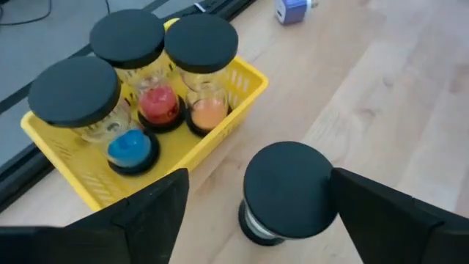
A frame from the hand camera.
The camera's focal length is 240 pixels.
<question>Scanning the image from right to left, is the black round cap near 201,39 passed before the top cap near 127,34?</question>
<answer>yes</answer>
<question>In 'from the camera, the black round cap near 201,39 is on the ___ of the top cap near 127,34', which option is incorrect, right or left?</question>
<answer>left</answer>
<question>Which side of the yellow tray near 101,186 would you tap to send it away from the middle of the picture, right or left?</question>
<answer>right</answer>
